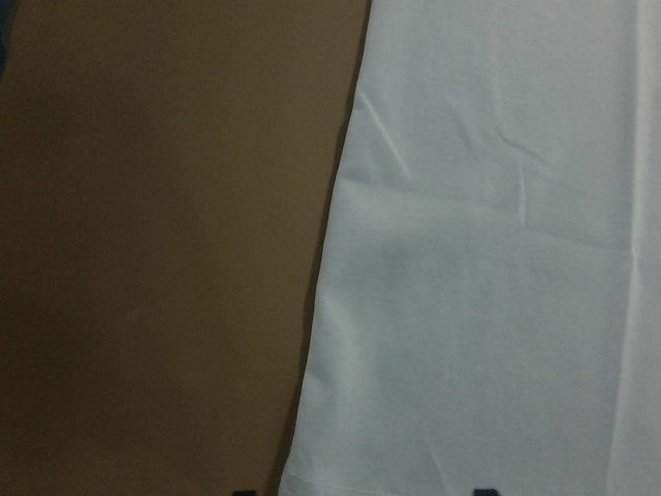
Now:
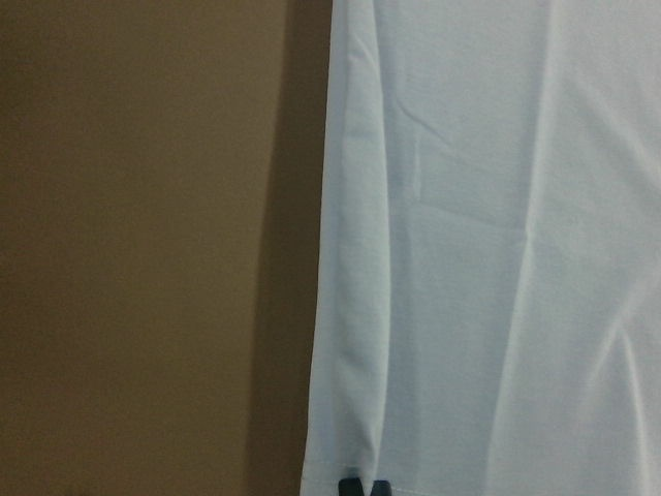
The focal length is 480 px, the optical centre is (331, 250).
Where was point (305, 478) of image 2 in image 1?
out of view
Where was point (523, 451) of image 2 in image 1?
[644, 478]
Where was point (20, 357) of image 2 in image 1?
[162, 396]
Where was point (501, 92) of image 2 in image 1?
[595, 112]
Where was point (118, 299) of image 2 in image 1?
[247, 336]
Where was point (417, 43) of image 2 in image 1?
[510, 70]
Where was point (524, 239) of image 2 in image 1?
[629, 259]
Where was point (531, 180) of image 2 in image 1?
[632, 199]
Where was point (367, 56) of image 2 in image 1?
[463, 86]
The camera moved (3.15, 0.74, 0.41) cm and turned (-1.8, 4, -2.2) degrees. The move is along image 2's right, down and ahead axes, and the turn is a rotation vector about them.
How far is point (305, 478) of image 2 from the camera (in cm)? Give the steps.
In image 1: out of view, so can't triangulate
Depth by eye: about 17.7 cm
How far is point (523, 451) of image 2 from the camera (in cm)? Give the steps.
In image 1: (644, 478)
Lens distortion: small
Without the rotation = (644, 478) rotated by (1.8, -4, 2.2) degrees = (586, 462)
Parallax in x = 586 - 523 = 63 px
Pixels from centre = 586 - 331 = 255 px
Depth = (focal length * move right - pixels from centre * move ahead) / parallax = (480 * 3.15 - 255 * 0.41) / 63 = (1512 - 104.55) / 63 = 1407.45 / 63 = 22.3 cm
